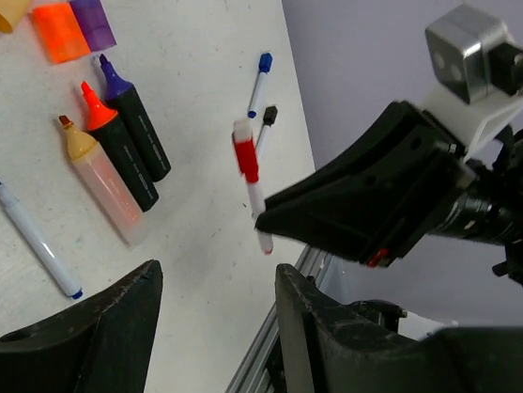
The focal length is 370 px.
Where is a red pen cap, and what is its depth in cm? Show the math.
Position in the image: (244, 146)
Opposite edges: (240, 121), (251, 183)
Apparent size = sqrt((251 - 240)^2 + (183 - 121)^2) = 63 px
Physical size ≈ 3.6 cm
Depth = focal length * physical size / apparent size = 370 * 3.6 / 63 = 21.1 cm
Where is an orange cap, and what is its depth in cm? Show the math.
Position in the image: (65, 42)
Opposite edges: (42, 40), (77, 24)
Apparent size = sqrt((77 - 42)^2 + (40 - 24)^2) = 38 px
Physical size ≈ 2.4 cm
Depth = focal length * physical size / apparent size = 370 * 2.4 / 38 = 23.4 cm
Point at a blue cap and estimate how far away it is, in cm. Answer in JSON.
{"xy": [266, 61], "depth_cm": 48.4}
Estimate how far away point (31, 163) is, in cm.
21.8
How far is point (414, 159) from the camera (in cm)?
20.7
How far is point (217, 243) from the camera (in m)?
0.391
